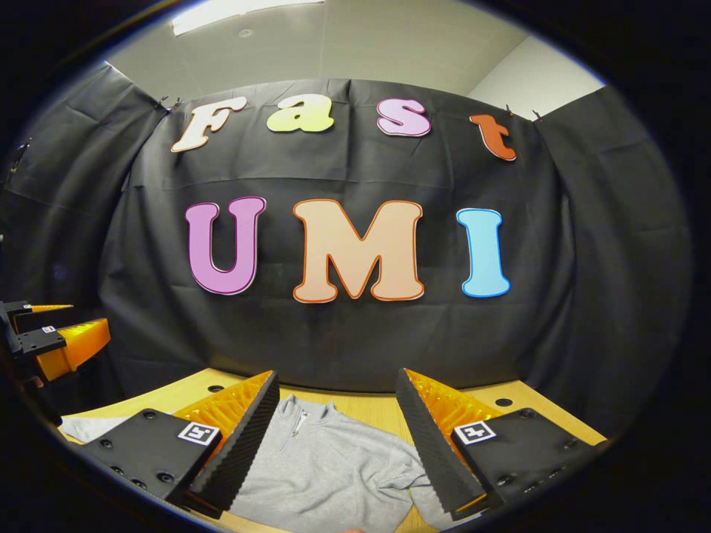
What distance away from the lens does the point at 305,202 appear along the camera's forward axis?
68.3 cm

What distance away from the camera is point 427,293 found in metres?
0.67

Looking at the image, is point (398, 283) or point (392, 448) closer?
point (392, 448)

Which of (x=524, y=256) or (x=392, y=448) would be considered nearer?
(x=392, y=448)

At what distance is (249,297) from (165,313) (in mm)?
364

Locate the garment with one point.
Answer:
[327,469]

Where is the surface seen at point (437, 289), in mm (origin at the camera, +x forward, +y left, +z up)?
(671, -242, -74)

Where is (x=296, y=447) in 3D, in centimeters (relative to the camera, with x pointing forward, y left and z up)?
(34.8, 11.5, -43.0)

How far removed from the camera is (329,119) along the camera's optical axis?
735mm

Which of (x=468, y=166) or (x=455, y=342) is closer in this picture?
(x=455, y=342)

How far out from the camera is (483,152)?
75.4 cm

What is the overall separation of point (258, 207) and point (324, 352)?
21.18 inches

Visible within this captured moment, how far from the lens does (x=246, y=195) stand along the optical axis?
26.44 inches

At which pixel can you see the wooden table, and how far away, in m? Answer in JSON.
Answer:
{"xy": [375, 403], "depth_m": 0.587}

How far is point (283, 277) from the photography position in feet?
2.21

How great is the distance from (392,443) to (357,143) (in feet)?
3.21

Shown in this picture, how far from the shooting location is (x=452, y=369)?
2.087ft

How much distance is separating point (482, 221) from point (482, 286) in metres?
0.24

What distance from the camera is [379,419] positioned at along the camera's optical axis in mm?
499
